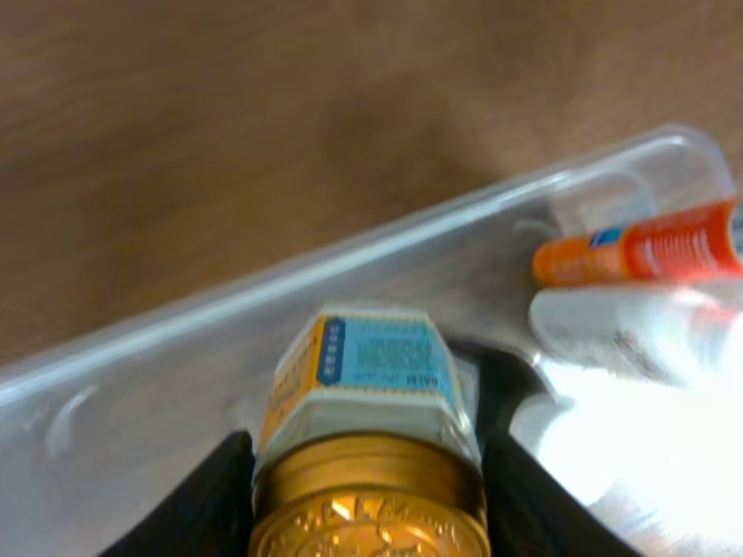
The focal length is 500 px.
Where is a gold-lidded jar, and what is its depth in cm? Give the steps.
Location: (367, 494)
Endpoints: (254, 494), (482, 494)
Span in pixels = 482 - 254 = 228 px
Real span ≈ 3.5 cm
Depth = focal length · real span / span in pixels = 500 · 3.5 / 228 = 7.7 cm
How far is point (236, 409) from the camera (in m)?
0.26
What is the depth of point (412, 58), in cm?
28.3
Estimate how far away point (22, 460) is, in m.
0.24
